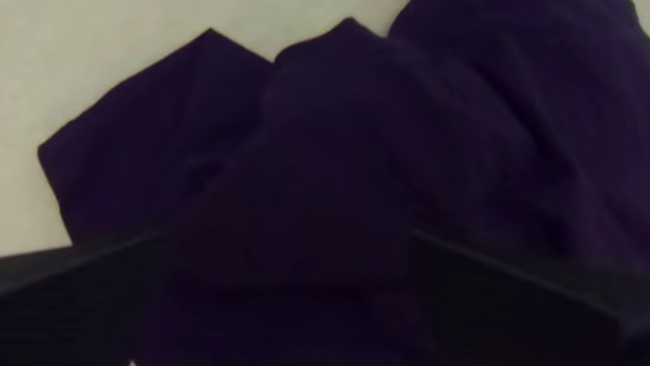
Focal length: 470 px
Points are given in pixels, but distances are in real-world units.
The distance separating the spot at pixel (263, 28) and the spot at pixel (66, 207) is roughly 12.7 centimetres.
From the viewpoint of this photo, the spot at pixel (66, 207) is 17.9 centimetres away.
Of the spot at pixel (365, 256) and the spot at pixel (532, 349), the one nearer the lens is the spot at pixel (532, 349).
